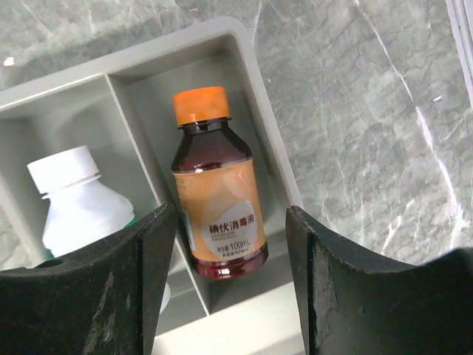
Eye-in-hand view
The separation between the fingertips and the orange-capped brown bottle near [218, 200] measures 1 centimeter.
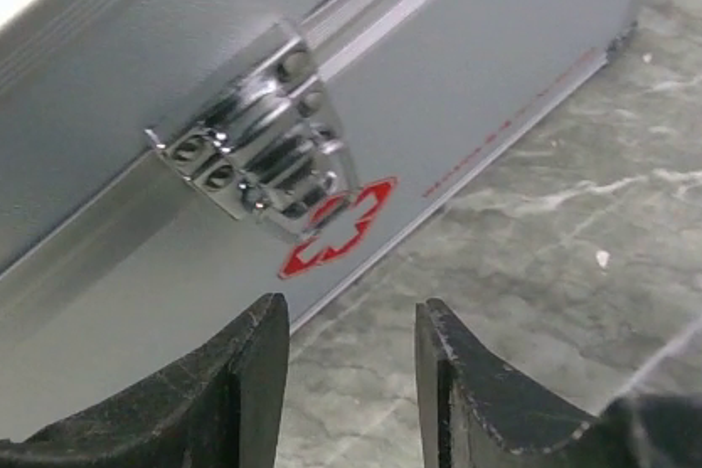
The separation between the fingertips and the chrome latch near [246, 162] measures 5 centimeters.
